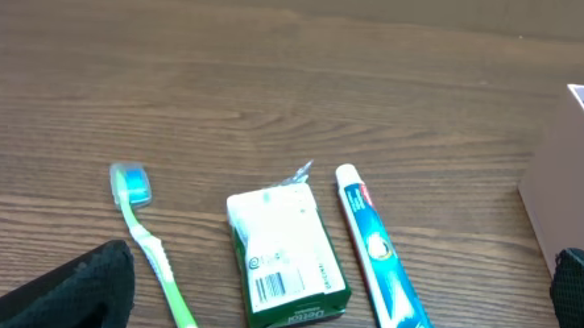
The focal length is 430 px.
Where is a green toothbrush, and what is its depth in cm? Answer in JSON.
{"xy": [129, 182], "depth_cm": 30.1}
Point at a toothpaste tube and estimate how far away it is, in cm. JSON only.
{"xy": [405, 320], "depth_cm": 23.8}
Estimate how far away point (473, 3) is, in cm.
58.7
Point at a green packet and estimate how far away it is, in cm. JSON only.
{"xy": [297, 293], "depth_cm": 22.8}
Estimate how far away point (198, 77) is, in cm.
44.0
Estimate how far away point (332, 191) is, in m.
0.330
